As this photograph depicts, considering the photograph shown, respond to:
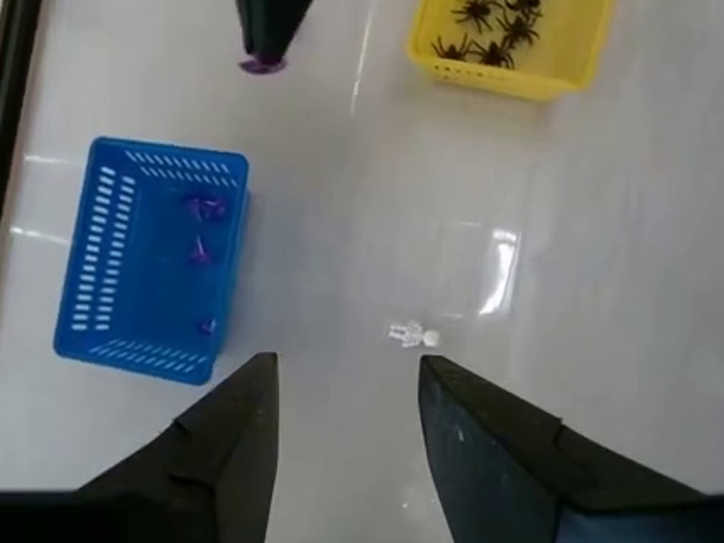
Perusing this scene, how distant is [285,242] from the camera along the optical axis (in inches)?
15.89

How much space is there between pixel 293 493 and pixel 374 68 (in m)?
0.316

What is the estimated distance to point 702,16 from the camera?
0.400 metres

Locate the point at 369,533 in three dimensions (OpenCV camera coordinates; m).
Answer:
(0.005, 0.185, 0.384)

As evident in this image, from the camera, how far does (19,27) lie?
417 millimetres

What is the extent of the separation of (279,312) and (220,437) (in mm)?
334

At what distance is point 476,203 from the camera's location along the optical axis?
398mm

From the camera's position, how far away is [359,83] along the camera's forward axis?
41.0cm

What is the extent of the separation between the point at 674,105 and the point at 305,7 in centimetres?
28.5

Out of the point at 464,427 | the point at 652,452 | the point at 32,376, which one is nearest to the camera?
the point at 464,427

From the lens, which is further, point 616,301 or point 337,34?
point 337,34

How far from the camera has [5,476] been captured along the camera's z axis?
0.401m

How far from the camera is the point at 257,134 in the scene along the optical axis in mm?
411

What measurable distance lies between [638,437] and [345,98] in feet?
1.012

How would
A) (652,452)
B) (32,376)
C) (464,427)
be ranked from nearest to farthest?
(464,427)
(652,452)
(32,376)

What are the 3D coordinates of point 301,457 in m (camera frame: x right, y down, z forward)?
(-0.044, 0.135, 0.390)

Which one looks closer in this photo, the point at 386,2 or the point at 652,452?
the point at 652,452

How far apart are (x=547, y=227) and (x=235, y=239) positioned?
0.213 m

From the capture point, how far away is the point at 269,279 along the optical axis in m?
0.402

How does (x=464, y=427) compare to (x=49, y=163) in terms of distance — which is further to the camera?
(x=49, y=163)

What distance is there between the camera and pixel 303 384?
394 mm

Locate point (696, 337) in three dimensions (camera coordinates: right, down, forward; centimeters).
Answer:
(21.8, 4.4, 38.4)

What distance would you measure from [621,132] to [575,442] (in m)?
0.375
